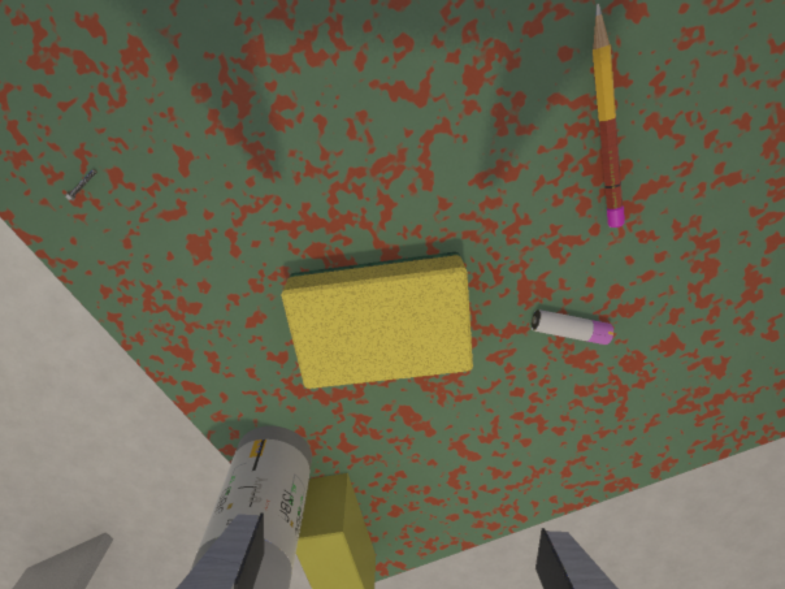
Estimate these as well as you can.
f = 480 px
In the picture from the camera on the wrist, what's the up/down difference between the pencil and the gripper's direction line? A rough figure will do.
Up: 13 cm

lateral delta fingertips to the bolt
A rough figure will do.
Left: 18 cm

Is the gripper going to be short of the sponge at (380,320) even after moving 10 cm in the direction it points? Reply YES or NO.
YES

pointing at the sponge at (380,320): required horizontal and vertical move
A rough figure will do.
Left: 1 cm, up: 2 cm

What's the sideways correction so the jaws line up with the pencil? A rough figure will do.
Right: 12 cm

